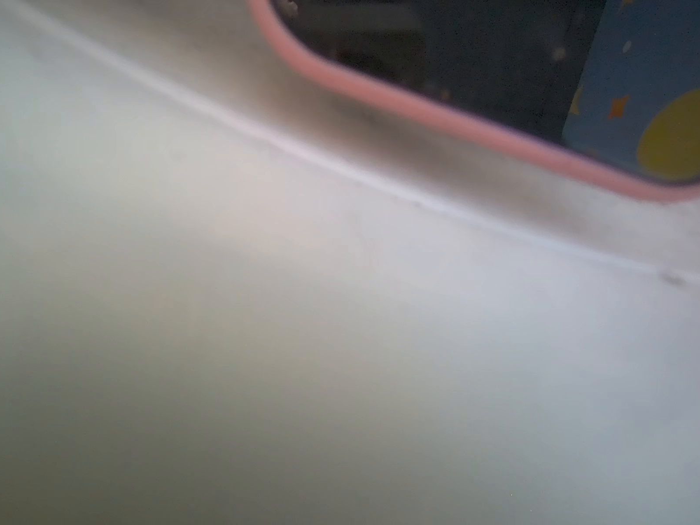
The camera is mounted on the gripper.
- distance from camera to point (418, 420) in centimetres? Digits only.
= 12.1
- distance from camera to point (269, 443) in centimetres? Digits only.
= 12.6
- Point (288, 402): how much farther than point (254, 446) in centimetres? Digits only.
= 3.8
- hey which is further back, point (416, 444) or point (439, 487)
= point (416, 444)
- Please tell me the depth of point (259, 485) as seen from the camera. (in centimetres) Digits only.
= 8.4
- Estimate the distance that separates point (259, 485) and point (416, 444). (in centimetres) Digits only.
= 7.0
